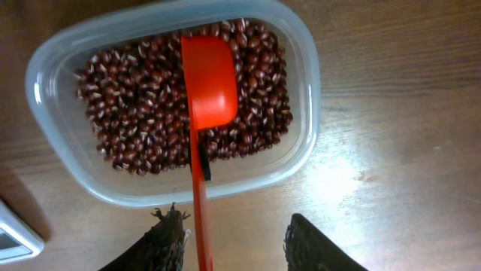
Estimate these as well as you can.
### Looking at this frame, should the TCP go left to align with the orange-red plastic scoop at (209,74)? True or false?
True

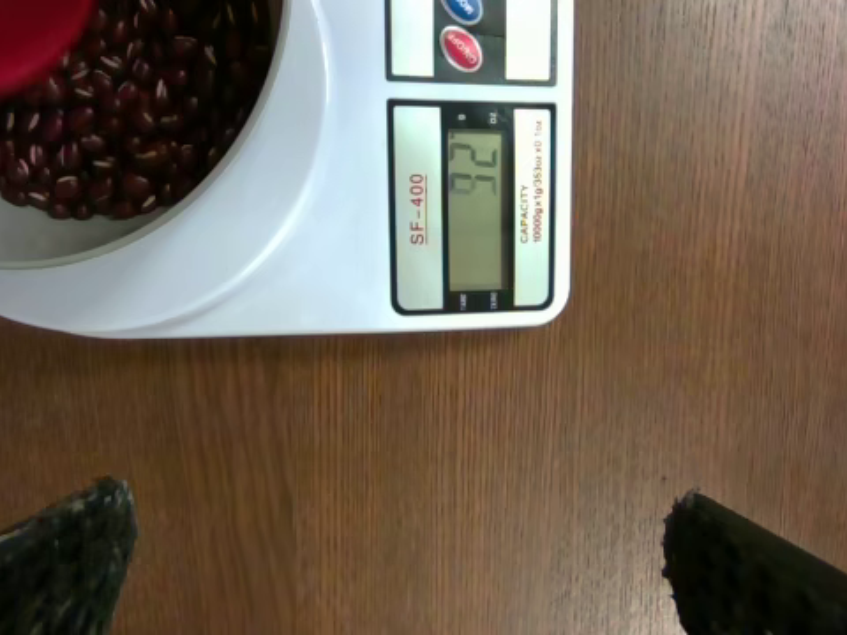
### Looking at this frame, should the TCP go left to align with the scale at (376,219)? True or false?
True

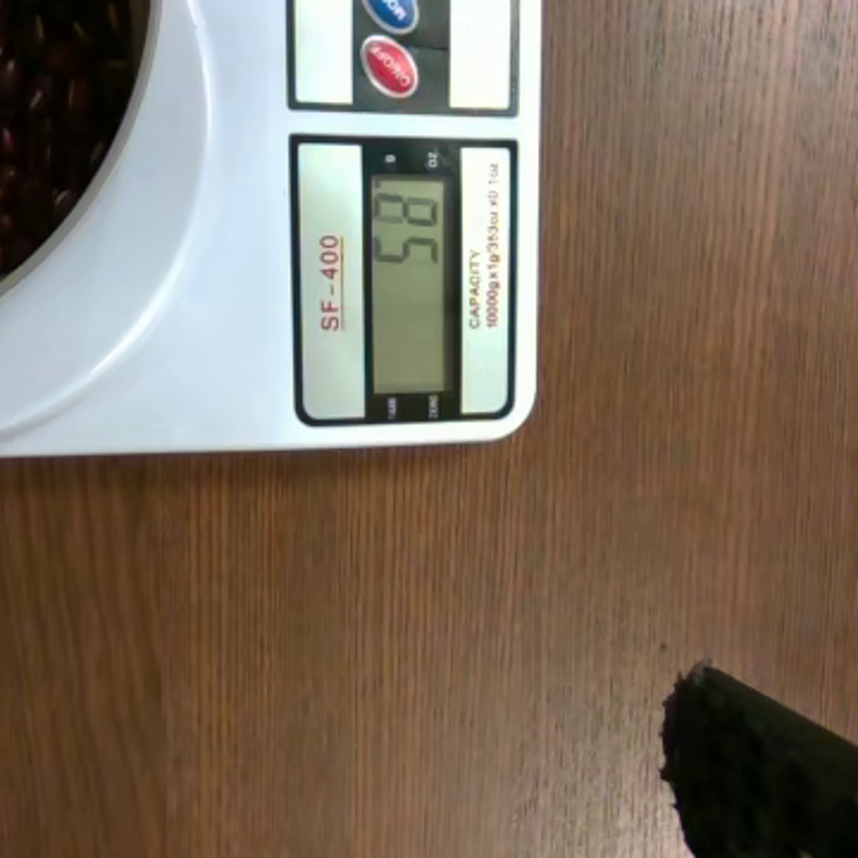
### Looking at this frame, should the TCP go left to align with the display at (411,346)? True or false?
False

